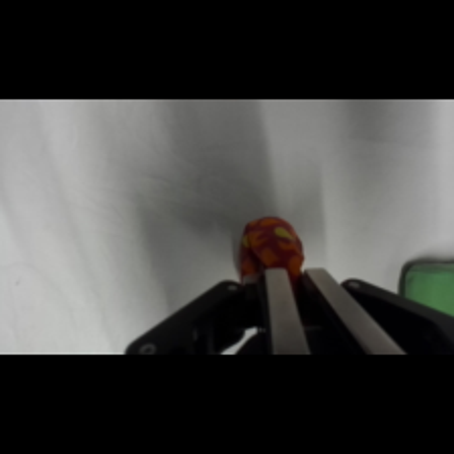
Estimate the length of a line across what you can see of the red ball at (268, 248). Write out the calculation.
True size ≈ 4.0 cm
Endpoints: (240, 247), (302, 250)
Apparent size = √((302 − 240)² + (250 − 247)²) = 62 px
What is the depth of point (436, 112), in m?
0.181
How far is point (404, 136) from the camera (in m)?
0.183
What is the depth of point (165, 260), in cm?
19.0
